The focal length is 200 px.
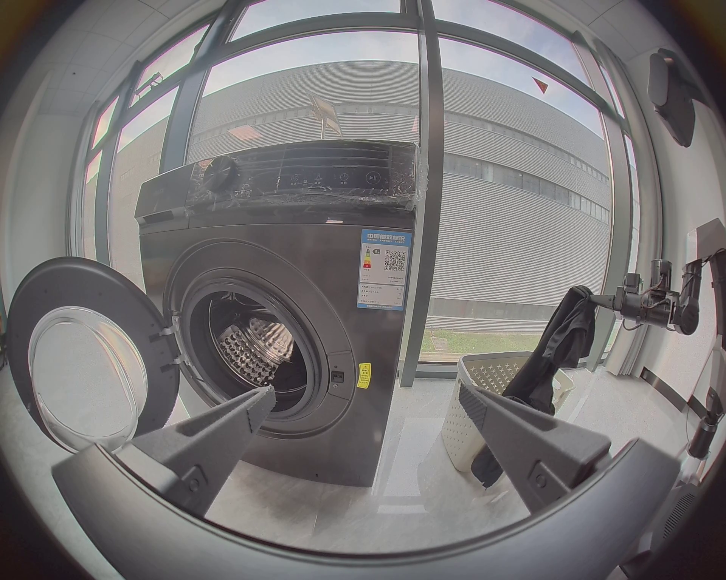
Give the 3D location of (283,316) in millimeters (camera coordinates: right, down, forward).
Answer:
(-125, 43, 299)

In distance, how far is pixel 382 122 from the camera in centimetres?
78.0

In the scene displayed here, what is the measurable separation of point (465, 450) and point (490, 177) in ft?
3.722

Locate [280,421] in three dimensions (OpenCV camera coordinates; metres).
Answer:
(-0.187, 0.302, 0.377)

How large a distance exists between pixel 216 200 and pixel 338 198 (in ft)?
0.655

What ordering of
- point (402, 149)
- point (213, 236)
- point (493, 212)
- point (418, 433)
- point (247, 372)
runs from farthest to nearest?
point (493, 212) → point (418, 433) → point (247, 372) → point (213, 236) → point (402, 149)

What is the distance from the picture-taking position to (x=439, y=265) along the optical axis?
0.918 meters

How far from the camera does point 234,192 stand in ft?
0.799

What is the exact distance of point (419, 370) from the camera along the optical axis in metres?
1.000

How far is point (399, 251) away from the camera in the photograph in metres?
0.256

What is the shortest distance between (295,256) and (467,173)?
93.0 centimetres

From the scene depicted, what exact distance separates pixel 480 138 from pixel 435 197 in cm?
46.7

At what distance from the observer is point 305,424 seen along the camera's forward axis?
1.231ft

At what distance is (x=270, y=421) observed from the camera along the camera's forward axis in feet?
1.266

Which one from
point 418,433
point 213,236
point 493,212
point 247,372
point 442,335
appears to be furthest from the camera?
point 442,335

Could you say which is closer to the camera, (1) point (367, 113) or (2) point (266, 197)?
(2) point (266, 197)

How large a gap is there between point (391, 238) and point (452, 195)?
0.789 metres

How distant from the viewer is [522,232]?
0.826 meters

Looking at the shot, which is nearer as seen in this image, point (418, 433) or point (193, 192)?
point (193, 192)

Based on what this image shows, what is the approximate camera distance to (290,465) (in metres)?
0.423

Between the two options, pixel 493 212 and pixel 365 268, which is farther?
pixel 493 212

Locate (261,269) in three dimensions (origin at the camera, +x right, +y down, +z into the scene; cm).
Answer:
(-15.9, -3.2, 28.9)

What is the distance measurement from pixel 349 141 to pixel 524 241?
1.068 m
